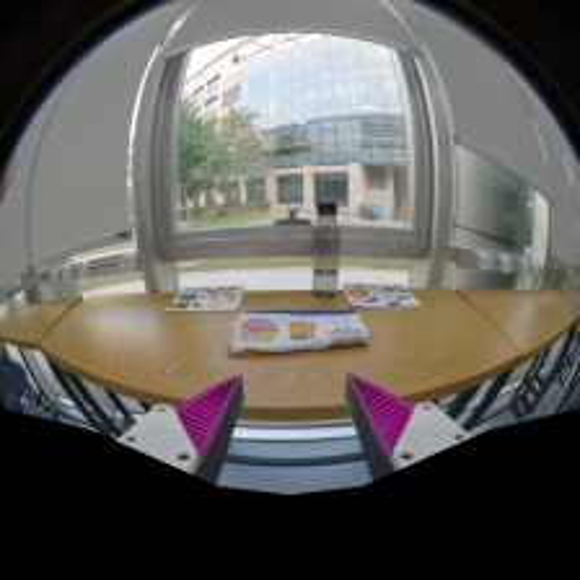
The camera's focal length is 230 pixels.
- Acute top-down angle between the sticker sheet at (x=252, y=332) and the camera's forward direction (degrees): 87 degrees
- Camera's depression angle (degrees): 25 degrees
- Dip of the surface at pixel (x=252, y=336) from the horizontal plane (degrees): 3 degrees
